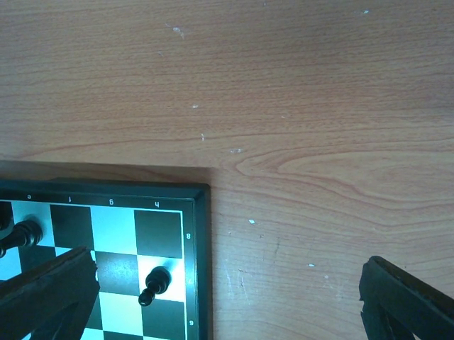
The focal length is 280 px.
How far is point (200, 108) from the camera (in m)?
0.175
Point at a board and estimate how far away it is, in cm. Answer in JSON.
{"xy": [137, 227], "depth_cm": 18.0}
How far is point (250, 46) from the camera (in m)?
0.163
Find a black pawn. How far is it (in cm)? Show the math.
Pixel: (158, 280)
Edge pixels: (139, 304), (167, 270)
Apparent size = √((167 − 139)² + (304 − 270)²) = 44 px
Physical size ≈ 2.6 cm
Depth = focal length × physical size ÷ apparent size = 280 × 2.6 ÷ 44 = 16.5 cm
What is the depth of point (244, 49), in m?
0.164
